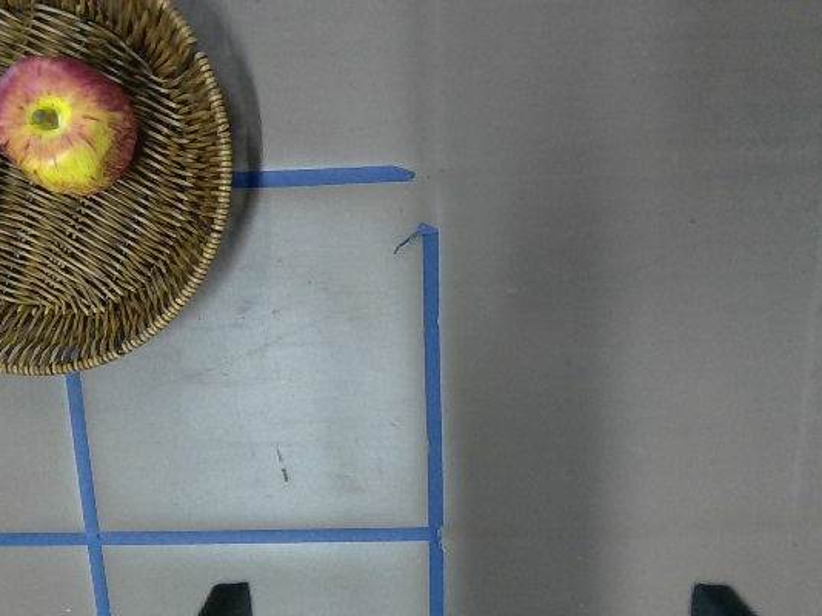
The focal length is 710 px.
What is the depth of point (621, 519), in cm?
47.2
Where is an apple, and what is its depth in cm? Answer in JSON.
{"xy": [62, 119], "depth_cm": 36.7}
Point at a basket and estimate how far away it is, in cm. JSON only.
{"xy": [62, 281], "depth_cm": 44.8}
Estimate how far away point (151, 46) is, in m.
0.409
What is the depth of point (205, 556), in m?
0.488
